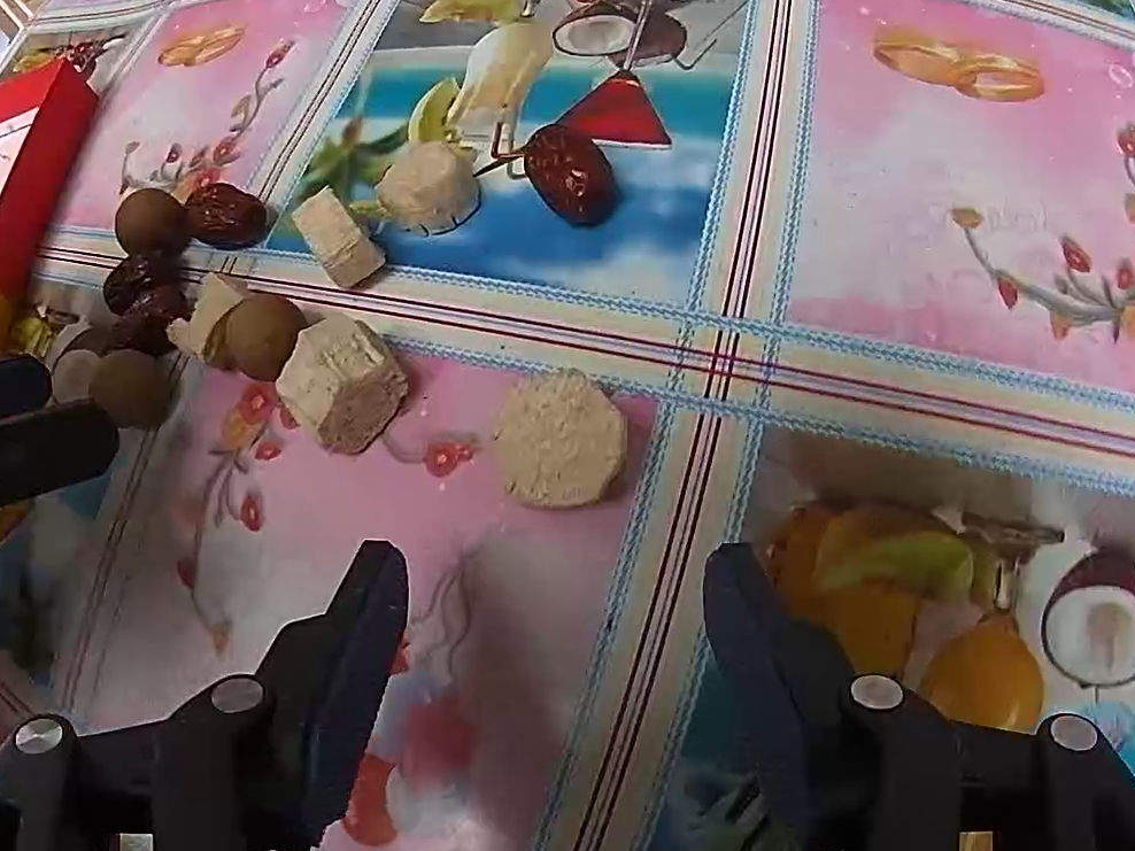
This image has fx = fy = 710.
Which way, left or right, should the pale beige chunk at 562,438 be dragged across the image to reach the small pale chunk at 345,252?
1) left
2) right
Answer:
1
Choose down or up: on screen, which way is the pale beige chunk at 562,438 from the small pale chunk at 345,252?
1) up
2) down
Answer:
2
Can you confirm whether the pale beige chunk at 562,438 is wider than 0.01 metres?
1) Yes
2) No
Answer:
1
